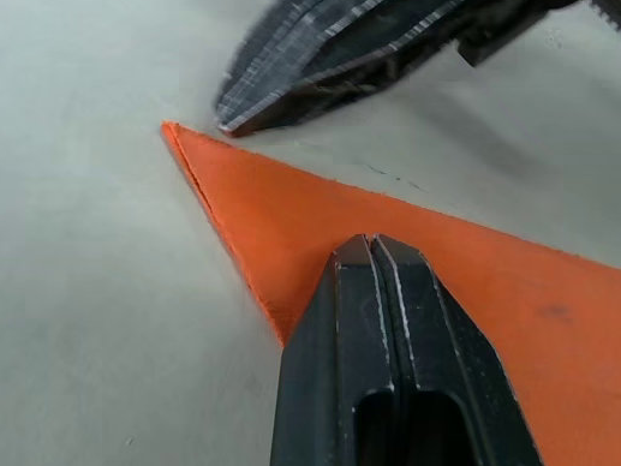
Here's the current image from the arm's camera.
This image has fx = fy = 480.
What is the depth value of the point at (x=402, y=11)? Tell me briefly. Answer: 0.095 meters from the camera.
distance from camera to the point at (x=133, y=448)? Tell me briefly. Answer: Maybe 0.079 meters.
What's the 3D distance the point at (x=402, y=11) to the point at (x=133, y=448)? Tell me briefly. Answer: Straight line: 0.095 meters.
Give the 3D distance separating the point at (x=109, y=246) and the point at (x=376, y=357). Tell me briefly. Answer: 0.060 meters
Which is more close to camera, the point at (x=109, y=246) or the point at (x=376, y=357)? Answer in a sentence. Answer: I'd say the point at (x=376, y=357).
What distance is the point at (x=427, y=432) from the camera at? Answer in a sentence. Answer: The camera is 0.058 meters from the point at (x=427, y=432).
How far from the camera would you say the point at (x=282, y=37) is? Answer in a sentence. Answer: The point at (x=282, y=37) sits about 0.099 meters away.
